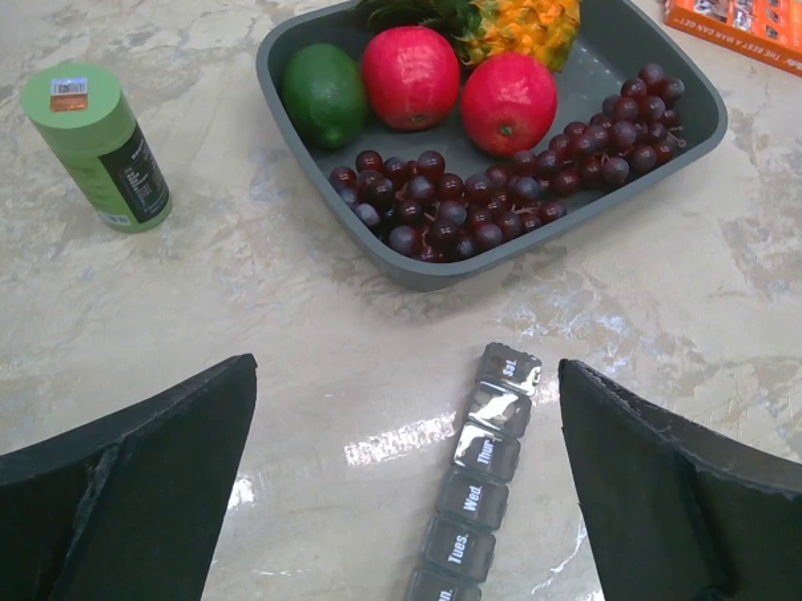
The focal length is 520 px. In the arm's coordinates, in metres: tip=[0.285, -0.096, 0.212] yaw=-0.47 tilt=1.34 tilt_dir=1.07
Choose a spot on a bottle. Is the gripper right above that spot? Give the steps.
Bottle: pixel (75, 103)
Where the gripper would land: (377, 478)
Error right in the image ~ -0.181 m
Error up in the image ~ 0.177 m
Image right, in the arm's axes = (cos(yaw), sin(yaw)) = (cos(-0.47), sin(-0.47)) = (0.892, -0.453)
Image up, in the arm's axes = (-sin(yaw), cos(yaw)) = (0.453, 0.892)
Move = error right * image right + error up * image up = -0.181 * (0.892, -0.453) + 0.177 * (0.453, 0.892) = (-0.081, 0.240) m
New position = tip + move = (0.285, -0.096) + (-0.081, 0.240) = (0.204, 0.144) m
Length of the move = sqrt((-0.081)**2 + 0.240**2) = 0.253 m
Lined up (within 0.02 m)? 0.253 >= 0.02, so no
